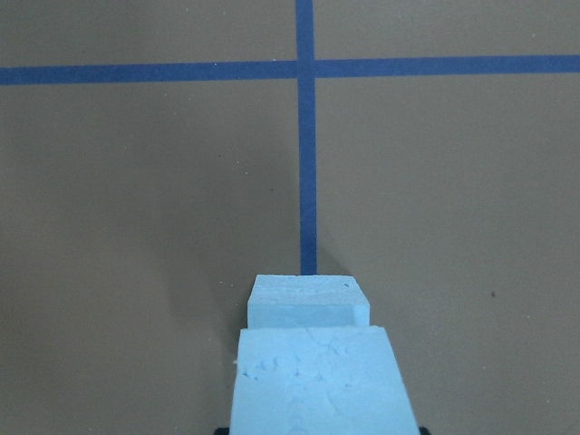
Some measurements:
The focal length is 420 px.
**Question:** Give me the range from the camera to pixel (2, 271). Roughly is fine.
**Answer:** 10 inches.

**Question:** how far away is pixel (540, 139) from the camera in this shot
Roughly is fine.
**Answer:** 10 inches.

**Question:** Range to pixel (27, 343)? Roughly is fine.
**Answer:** 10 inches.

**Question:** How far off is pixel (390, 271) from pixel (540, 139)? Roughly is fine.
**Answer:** 5 inches.

